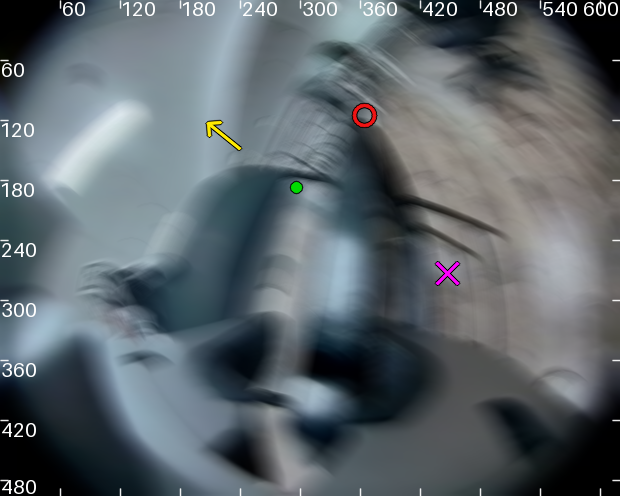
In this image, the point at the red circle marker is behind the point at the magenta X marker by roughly four feet.
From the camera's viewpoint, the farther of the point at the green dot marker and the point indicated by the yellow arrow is the point indicated by the yellow arrow.
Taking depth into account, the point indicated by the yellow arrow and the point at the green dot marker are eleven feet apart.
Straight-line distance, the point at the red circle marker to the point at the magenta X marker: nine feet.
